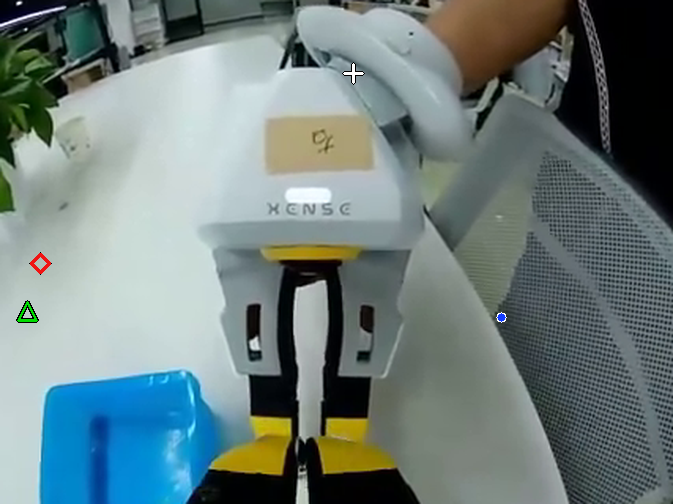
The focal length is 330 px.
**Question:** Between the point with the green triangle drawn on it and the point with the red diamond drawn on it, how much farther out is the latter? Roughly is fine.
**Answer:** roughly 5 cm

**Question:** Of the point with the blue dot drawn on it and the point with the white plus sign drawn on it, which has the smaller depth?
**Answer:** the point with the white plus sign drawn on it

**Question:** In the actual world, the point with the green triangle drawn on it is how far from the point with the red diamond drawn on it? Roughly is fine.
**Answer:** roughly 8 cm

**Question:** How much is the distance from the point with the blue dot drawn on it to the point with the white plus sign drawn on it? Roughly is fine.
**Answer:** roughly 32 cm

